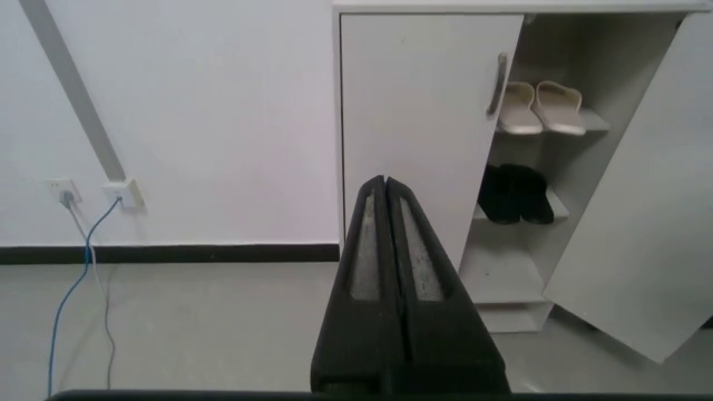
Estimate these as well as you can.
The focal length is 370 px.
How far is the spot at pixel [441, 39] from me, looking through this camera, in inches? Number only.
21.8
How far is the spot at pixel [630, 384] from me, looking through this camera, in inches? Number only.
38.5
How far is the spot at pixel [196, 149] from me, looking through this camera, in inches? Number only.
39.8
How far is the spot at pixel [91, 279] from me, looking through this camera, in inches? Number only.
47.7
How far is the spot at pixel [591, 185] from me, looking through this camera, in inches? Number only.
31.2
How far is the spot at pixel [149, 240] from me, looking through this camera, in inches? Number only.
47.7
